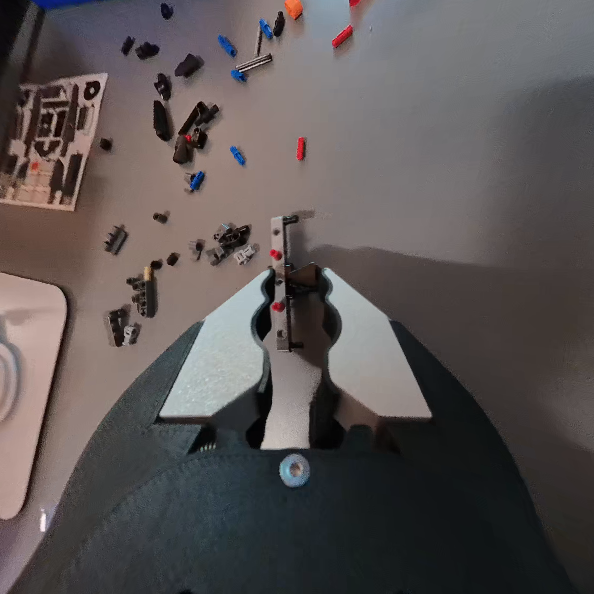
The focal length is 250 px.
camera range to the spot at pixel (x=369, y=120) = 16.7 cm
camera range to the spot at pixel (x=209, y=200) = 20.3 cm
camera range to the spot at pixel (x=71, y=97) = 27.9 cm
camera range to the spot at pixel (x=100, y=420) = 21.6 cm
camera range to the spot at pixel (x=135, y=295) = 20.8 cm
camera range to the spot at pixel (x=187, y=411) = 6.3 cm
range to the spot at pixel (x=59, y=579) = 3.7 cm
